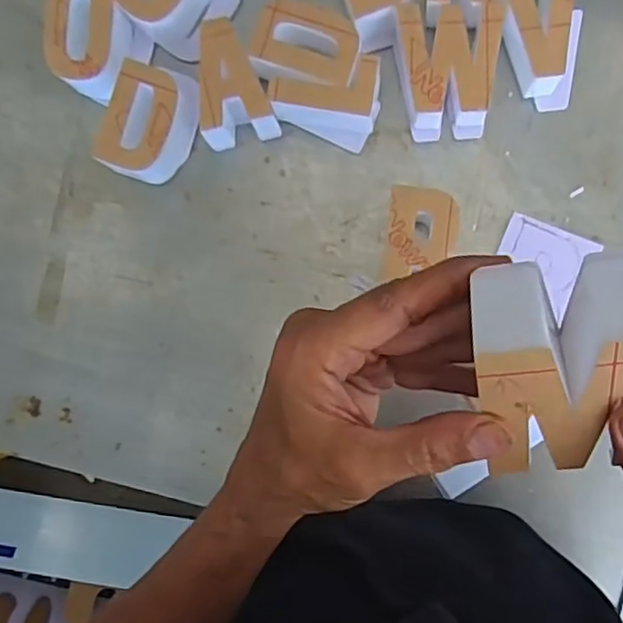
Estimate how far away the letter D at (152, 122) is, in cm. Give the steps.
Edge pixels: (173, 71), (132, 179)
Real size ≈ 9.4 cm
Size in the image = √((173 - 132)² + (179 - 71)²) = 116 px
Focal length ≈ 660 px
Depth = focal length · real size / size in the image = 660 · 9.4 / 116 = 53.5 cm
